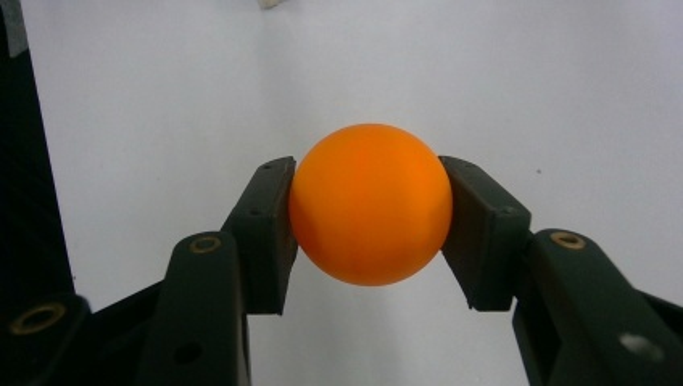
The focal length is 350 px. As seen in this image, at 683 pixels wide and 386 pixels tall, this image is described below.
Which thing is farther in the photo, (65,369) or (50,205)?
(50,205)

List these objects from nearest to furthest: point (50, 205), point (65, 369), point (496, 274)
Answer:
point (65, 369) < point (496, 274) < point (50, 205)

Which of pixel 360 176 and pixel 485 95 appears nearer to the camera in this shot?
pixel 360 176

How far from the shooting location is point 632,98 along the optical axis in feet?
0.66

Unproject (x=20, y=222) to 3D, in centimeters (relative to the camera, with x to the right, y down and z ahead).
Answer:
(-30.1, 2.7, 32.6)

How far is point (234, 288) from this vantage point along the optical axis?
6.2 centimetres

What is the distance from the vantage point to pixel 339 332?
0.20 meters

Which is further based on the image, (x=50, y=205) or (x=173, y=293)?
(x=50, y=205)

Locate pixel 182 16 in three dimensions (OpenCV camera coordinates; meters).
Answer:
(-0.102, -0.116, 0.226)

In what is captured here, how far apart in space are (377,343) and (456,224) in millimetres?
131

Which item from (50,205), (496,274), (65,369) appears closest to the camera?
(65,369)

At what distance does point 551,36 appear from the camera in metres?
0.21

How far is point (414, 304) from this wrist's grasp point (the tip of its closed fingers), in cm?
10.9

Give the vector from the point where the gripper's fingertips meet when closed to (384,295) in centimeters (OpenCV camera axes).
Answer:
(1.6, 5.0, 8.9)

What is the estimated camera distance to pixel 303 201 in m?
0.09

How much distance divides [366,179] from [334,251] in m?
0.02

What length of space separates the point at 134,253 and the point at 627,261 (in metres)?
0.29

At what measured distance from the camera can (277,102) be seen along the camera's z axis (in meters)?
0.22

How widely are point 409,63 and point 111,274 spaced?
225 millimetres

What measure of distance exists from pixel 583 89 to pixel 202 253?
0.23m

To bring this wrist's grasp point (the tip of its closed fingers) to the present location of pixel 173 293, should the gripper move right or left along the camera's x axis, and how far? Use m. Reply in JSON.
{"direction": "left", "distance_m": 0.038}

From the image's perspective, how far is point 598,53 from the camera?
20.4cm

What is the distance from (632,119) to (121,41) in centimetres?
31.8

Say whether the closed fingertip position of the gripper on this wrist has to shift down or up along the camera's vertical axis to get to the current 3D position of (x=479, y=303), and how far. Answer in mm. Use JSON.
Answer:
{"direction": "down", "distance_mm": 18}

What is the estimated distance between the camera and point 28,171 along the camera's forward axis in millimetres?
329

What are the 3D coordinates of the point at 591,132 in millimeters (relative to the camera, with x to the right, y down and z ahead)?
(145, -36, 200)

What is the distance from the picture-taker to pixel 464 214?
3.51 inches
